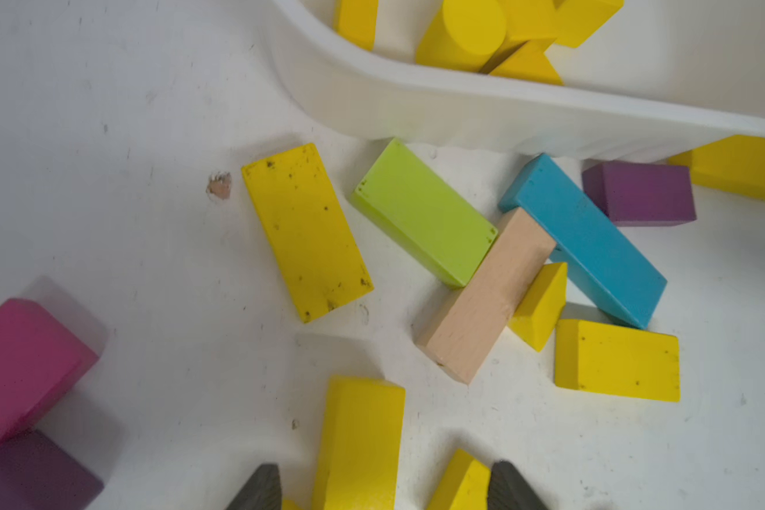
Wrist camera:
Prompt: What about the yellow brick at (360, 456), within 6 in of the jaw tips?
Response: Yes

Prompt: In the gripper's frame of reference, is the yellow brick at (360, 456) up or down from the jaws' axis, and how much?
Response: Down 1.8 in

